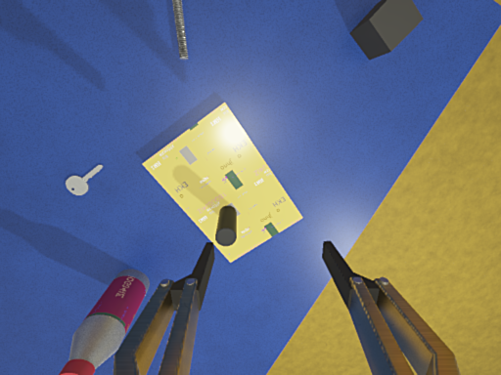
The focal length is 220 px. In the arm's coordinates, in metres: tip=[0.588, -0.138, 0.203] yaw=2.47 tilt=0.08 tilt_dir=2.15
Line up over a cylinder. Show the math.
Cylinder: at (226, 227)
Where the gripper would land: (255, 192)
Gap right in the picture ≈ -0.037 m
Gap up in the picture ≈ -0.016 m
Picture right, in the arm's axes = (cos(yaw), sin(yaw)) = (cos(2.47), sin(2.47)) = (-0.783, 0.622)
Picture up, in the arm's axes = (-sin(yaw), cos(yaw)) = (-0.622, -0.783)
Move = gap right · picture right + gap up · picture up = -0.037 · (-0.783, 0.622) + (-0.016) · (-0.622, -0.783) = (0.039, -0.010) m
New position = tip + move = (0.588, -0.138) + (0.039, -0.010) = (0.627, -0.148) m
Length of the move = √(0.039² + (-0.010)²) = 0.040 m
Already lined up (within 0.02 m)? 0.040 ≥ 0.02, so no
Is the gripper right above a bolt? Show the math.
Bolt: at (180, 28)
Where the gripper would land: (255, 192)
Gap right in the picture ≈ -0.076 m
Gap up in the picture ≈ 0.189 m
Picture right, in the arm's axes = (cos(yaw), sin(yaw)) = (cos(2.47), sin(2.47)) = (-0.783, 0.622)
Picture up, in the arm's axes = (-sin(yaw), cos(yaw)) = (-0.622, -0.783)
Move = gap right · picture right + gap up · picture up = -0.076 · (-0.783, 0.622) + 0.189 · (-0.622, -0.783) = (-0.058, -0.195) m
New position = tip + move = (0.588, -0.138) + (-0.058, -0.195) = (0.530, -0.333) m
Length of the move = √((-0.058)² + (-0.195)²) = 0.203 m
Lined up (within 0.02 m)? 0.203 ≥ 0.02, so no
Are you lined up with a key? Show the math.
Key: at (80, 182)
Where the gripper would land: (255, 192)
Gap right in the picture ≈ -0.230 m
Gap up in the picture ≈ 0.022 m
Picture right, in the arm's axes = (cos(yaw), sin(yaw)) = (cos(2.47), sin(2.47)) = (-0.783, 0.622)
Picture up, in the arm's axes = (-sin(yaw), cos(yaw)) = (-0.622, -0.783)
Move = gap right · picture right + gap up · picture up = -0.230 · (-0.783, 0.622) + 0.022 · (-0.622, -0.783) = (0.166, -0.160) m
New position = tip + move = (0.588, -0.138) + (0.166, -0.160) = (0.754, -0.298) m
Length of the move = √(0.166² + (-0.160)²) = 0.231 m
Lined up (within 0.02 m)? 0.231 ≥ 0.02, so no
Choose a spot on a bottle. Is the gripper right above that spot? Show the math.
Bottle: at (107, 323)
Where the gripper would land: (255, 192)
Gap right in the picture ≈ -0.184 m
Gap up in the picture ≈ -0.127 m
Picture right, in the arm's axes = (cos(yaw), sin(yaw)) = (cos(2.47), sin(2.47)) = (-0.783, 0.622)
Picture up, in the arm's axes = (-sin(yaw), cos(yaw)) = (-0.622, -0.783)
Move = gap right · picture right + gap up · picture up = -0.184 · (-0.783, 0.622) + (-0.127) · (-0.622, -0.783) = (0.223, -0.015) m
New position = tip + move = (0.588, -0.138) + (0.223, -0.015) = (0.811, -0.153) m
Length of the move = √(0.223² + (-0.015)²) = 0.224 m
Lined up (within 0.02 m)? 0.224 ≥ 0.02, so no
